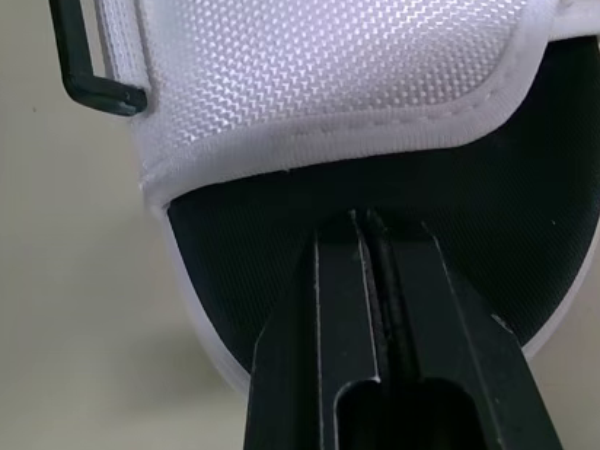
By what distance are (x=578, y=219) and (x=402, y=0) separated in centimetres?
5.2

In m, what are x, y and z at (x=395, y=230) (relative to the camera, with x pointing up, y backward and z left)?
(-0.001, -0.085, -0.014)

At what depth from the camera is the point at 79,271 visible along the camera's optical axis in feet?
0.422

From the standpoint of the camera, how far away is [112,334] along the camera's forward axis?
0.123 m

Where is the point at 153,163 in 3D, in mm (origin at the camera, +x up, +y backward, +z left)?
(11, -105, 27)

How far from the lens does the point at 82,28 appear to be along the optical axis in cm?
10.1

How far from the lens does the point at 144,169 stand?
10.7 cm

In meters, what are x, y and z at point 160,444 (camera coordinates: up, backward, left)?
(-0.043, -0.116, 0.027)

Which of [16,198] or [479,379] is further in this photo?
[16,198]

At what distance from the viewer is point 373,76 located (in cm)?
9.6

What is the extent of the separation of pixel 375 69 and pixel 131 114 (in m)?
0.044

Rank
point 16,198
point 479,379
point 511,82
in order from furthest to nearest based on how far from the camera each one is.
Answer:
point 16,198 > point 511,82 > point 479,379

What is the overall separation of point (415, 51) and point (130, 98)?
0.050 m

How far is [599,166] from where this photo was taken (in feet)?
0.353

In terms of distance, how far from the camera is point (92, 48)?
102 mm

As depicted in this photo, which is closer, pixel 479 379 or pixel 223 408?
pixel 479 379

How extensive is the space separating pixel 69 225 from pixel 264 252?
5.4 cm

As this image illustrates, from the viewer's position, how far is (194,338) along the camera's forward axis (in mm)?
119

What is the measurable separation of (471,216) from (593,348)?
0.123 feet

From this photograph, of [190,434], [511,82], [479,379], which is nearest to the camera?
[479,379]

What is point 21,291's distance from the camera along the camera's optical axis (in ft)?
0.425

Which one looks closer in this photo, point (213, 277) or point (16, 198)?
point (213, 277)

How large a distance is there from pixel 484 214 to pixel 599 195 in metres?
0.028
